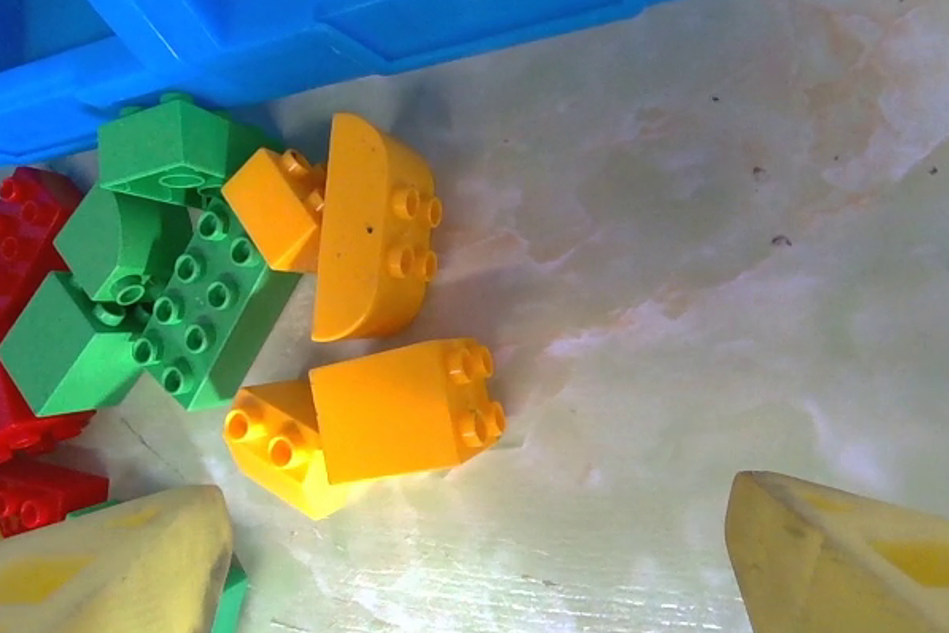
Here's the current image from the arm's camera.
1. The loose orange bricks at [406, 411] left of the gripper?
Yes
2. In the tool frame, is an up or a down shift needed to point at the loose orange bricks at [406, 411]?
Move the gripper down.
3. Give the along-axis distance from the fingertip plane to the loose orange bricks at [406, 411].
Roughly 5.8 centimetres ahead of the tips.
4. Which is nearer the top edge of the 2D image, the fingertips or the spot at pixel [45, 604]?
The fingertips are nearer the top of the 2D image than the spot at pixel [45, 604].
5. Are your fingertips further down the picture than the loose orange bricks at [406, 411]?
Yes.
